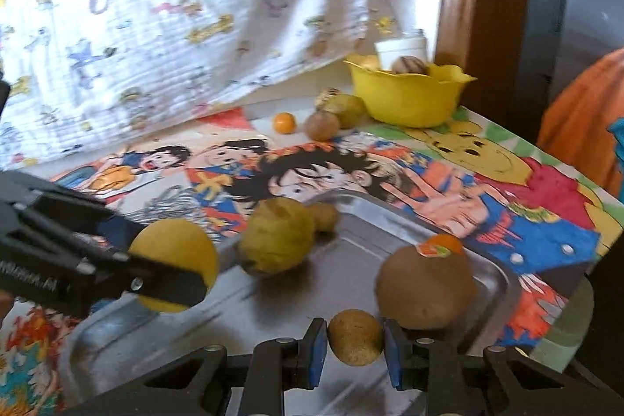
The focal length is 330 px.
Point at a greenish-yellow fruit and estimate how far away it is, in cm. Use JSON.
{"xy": [276, 240], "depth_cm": 20.9}
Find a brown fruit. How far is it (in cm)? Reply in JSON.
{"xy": [423, 291], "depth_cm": 18.0}
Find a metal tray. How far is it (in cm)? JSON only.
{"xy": [123, 341], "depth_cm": 17.7}
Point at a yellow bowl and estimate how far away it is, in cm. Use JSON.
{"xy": [408, 99], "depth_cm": 43.1}
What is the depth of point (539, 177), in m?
0.404
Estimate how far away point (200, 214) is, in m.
0.287
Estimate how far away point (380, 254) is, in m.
0.263
